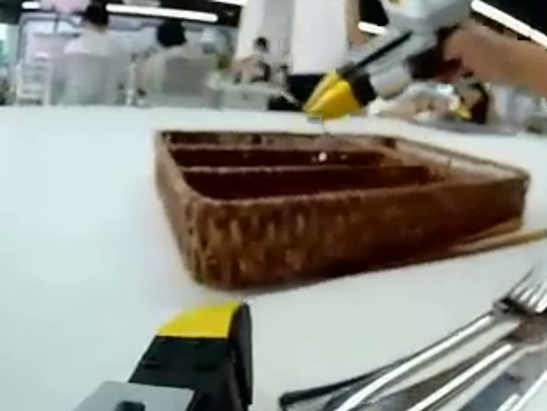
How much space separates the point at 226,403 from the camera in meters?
0.083

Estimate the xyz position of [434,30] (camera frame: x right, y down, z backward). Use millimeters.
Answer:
(131, -148, -266)

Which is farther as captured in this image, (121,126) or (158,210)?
(121,126)

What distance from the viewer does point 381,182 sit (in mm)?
343

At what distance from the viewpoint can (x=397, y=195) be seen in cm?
24.2

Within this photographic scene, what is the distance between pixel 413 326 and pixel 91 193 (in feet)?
1.008

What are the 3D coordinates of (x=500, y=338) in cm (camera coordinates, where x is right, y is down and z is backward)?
(11.2, 7.6, -16.0)

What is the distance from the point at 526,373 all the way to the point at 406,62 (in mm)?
251

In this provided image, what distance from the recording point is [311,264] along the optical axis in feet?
0.755

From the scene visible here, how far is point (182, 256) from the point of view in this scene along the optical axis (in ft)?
0.796

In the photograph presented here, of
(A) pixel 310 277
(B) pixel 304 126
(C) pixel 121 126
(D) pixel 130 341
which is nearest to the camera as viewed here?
(D) pixel 130 341

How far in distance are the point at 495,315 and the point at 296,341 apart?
115 mm

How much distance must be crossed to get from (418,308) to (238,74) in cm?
312.6

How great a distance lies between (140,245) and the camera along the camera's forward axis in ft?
0.835

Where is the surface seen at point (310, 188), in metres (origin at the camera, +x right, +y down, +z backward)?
(0.032, -0.015, -0.316)

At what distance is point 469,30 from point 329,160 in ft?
0.677

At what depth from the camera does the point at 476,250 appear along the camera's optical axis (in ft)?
0.868

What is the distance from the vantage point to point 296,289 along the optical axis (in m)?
0.218

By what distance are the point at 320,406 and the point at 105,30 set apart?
2.258 m

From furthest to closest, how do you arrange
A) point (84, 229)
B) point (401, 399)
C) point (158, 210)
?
point (158, 210)
point (84, 229)
point (401, 399)

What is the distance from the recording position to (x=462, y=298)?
20.3cm

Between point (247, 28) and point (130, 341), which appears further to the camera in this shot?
point (247, 28)

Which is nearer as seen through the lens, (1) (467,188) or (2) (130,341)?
(2) (130,341)
